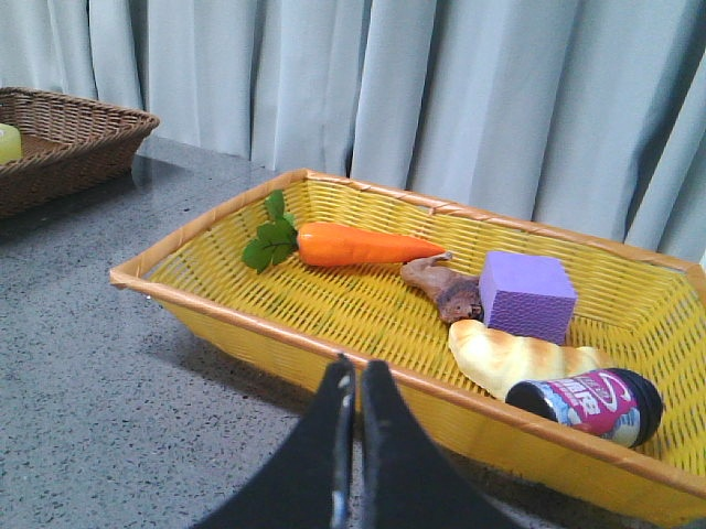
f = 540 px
Please tell me the depth of the spot at pixel (x=470, y=398) as seen from the camera. -> 27.0 cm
Does the gap between the lens and the spot at pixel (x=158, y=280) exceed 20 cm? (Y/N) -> Y
Would you say the spot at pixel (x=624, y=409) lies more than 70 cm from where the camera is? (Y/N) -> N
Work out how far the spot at pixel (x=426, y=328) is from the camera's viewpoint. -> 44.2 cm
